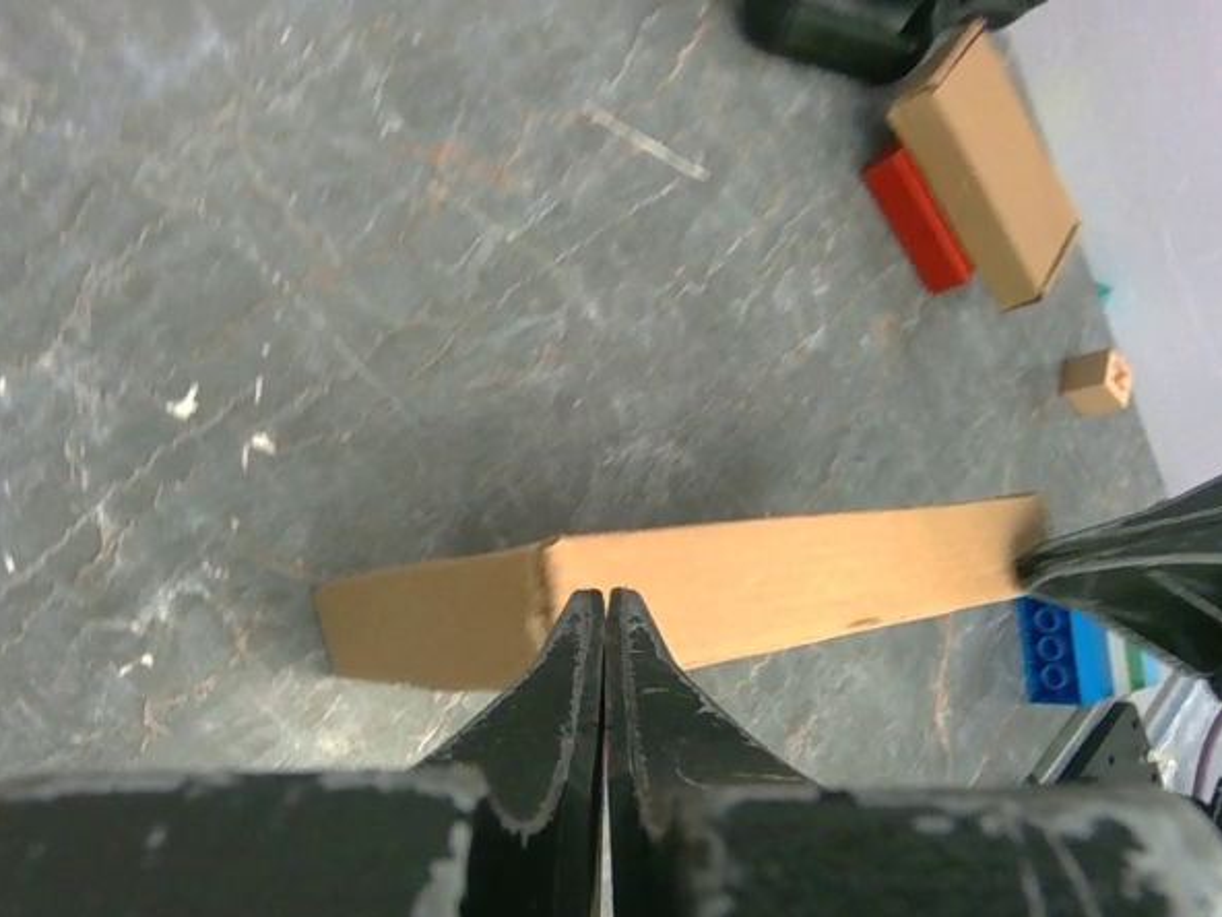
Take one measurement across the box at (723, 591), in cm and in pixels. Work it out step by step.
True span ≈ 21.1 cm
Edges: (325, 635), (1011, 561)
Span in pixels = √((1011 - 325)² + (635 - 561)²) = 690 px
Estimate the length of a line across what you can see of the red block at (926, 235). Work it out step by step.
True span ≈ 8.0 cm
Edges: (881, 158), (955, 285)
Span in pixels = √((955 - 881)² + (285 - 158)²) = 147 px
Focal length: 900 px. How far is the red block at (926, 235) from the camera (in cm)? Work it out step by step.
Depth = focal length · true span / span in pixels = 900 · 8.0 / 147 = 49.0 cm
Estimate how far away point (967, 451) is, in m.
0.509
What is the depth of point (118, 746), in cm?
24.5
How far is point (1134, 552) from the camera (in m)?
0.265
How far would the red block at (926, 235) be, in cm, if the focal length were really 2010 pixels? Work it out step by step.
Depth = focal length · true span / span in pixels = 2010 · 8.0 / 147 = 109.4 cm
